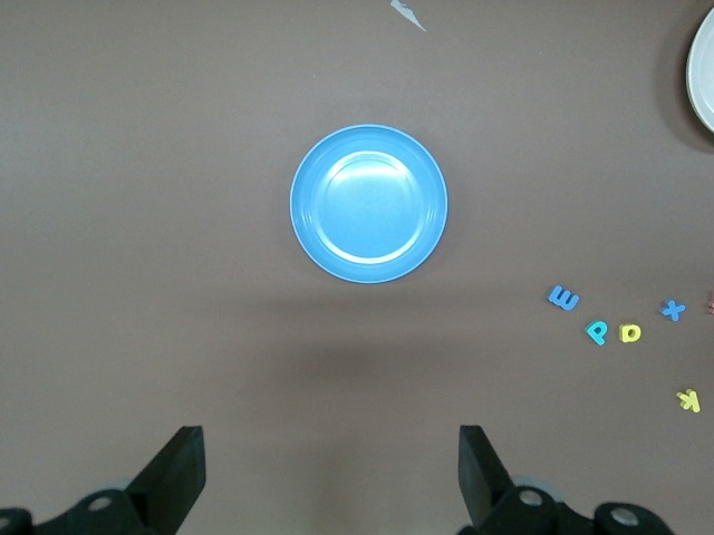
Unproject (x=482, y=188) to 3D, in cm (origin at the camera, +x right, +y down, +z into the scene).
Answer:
(15.7, -10.8, 55.6)

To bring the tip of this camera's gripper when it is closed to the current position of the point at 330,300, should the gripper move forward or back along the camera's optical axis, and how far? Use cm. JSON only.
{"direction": "forward", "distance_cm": 42.0}

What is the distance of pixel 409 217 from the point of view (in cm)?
55.6

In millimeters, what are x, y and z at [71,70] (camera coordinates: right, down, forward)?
(-366, -256, 544)

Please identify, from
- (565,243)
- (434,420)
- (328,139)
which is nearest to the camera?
(328,139)

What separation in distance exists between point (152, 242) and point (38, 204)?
15.9 cm

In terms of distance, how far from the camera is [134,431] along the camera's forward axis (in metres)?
0.620

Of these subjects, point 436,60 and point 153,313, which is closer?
point 436,60

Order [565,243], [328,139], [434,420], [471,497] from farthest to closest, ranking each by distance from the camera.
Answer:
[434,420] → [565,243] → [328,139] → [471,497]

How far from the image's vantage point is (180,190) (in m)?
0.565

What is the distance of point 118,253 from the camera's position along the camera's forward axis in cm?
58.0

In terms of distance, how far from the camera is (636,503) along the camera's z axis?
62.0 centimetres

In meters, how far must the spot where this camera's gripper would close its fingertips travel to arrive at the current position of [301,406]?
0.467

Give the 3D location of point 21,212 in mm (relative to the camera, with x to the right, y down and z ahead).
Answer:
(-454, -81, 574)

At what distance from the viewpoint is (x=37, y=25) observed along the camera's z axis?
1.759 ft

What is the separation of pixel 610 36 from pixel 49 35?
2.281 feet

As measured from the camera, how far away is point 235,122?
549mm

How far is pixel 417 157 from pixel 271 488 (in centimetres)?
51.1

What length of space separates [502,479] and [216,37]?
586 mm

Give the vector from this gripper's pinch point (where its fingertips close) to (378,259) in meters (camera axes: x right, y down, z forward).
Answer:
(0.034, -0.080, 0.401)

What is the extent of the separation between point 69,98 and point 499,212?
1.875ft

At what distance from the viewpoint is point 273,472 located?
0.626m

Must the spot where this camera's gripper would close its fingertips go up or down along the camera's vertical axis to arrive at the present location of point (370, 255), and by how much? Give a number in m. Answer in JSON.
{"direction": "up", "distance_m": 0.084}

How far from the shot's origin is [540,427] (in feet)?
1.988

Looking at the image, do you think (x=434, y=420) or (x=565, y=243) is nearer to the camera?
(x=565, y=243)

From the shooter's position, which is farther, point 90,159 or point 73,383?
point 73,383
